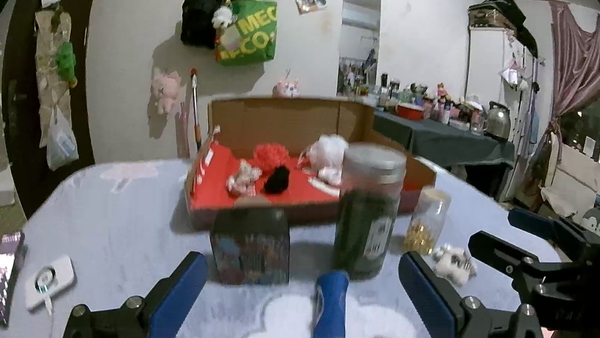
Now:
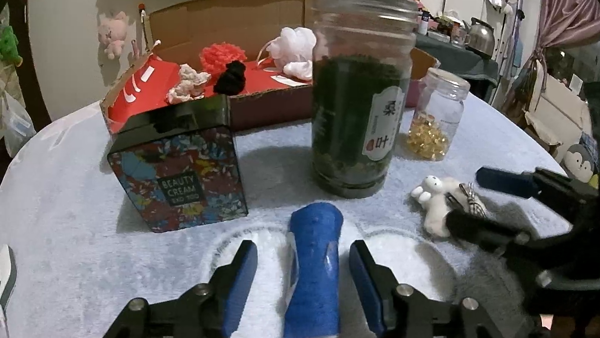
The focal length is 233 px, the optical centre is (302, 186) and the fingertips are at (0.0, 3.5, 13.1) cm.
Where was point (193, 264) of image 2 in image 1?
[250, 308]
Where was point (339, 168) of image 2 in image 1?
[349, 260]
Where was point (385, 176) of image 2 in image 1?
[379, 267]
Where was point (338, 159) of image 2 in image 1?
[349, 256]
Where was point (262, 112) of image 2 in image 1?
[302, 215]
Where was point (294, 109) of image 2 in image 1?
[324, 214]
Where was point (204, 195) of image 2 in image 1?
[264, 268]
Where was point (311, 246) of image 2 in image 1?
[331, 294]
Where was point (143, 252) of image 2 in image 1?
[215, 297]
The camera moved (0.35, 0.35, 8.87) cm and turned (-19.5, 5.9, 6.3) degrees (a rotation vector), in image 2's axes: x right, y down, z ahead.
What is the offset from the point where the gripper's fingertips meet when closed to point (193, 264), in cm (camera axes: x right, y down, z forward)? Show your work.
In image 1: (250, 308)
Lens distortion: too large to triangulate
Estimated depth: about 11.5 cm
Right of the camera: about -6.1 cm
Down from the camera: about 4.4 cm
Offset = (right, down, depth) - fingertips = (-6.1, 4.4, 11.5) - (0.0, 3.5, 13.1) = (-6.1, 0.9, -1.6) cm
Would closing now pinch that exact spot? no
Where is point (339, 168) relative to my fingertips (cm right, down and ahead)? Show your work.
In image 1: (349, 260)
Lens distortion: too large to triangulate
Estimated depth: about 14.0 cm
Right of the camera = (x - centre x) * depth / focal length = (339 - 302) * 14.0 / 233 = 2.2 cm
Down from the camera = (y - centre y) * depth / focal length = (168 - 186) * 14.0 / 233 = -1.1 cm
Offset = (right, down, depth) - fingertips = (2.2, -1.1, 14.0) - (0.0, 3.5, 13.1) = (2.2, -4.6, 0.9) cm
Would closing now pinch that exact spot? no
